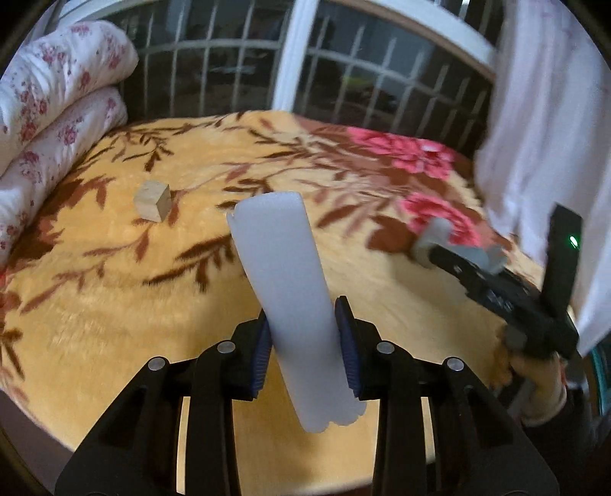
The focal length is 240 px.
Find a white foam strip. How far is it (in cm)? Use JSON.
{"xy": [270, 226], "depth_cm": 10.1}
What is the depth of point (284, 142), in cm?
46.0
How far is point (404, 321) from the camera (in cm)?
21.9
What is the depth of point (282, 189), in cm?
34.3
